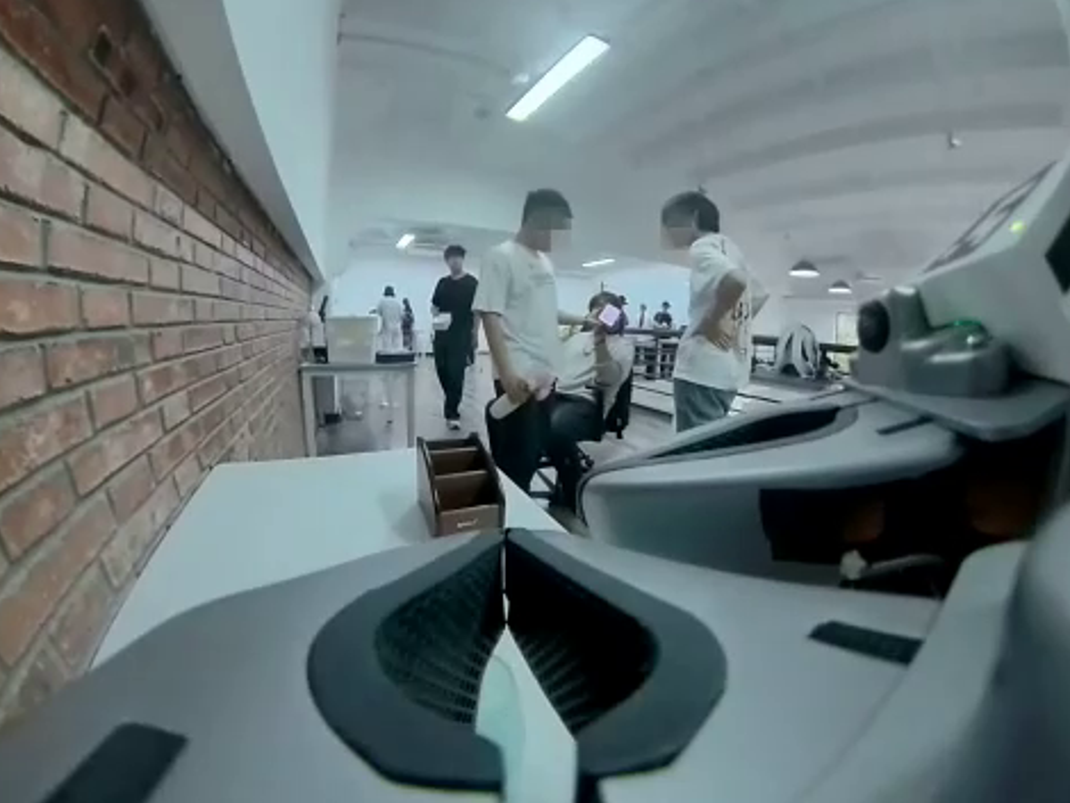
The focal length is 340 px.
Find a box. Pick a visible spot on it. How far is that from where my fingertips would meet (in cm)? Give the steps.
Where the fingertips would meet: at (526, 527), depth ~ 11.0 cm
Box: at (458, 490), depth ~ 48.2 cm
Ahead = object depth - fingertip depth = 48.2 - 11.0 = 37.2 cm
Right of the fingertips ~ -7.3 cm
Down from the fingertips ~ 12.3 cm
Straight-line distance = sqrt(ahead**2 + right**2 + down**2) = sqrt(37.2**2 + (-7.3)**2 + 12.3**2) = 39.9 cm
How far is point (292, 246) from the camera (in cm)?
149.6
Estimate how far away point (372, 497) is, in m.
0.555
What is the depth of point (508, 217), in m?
3.498
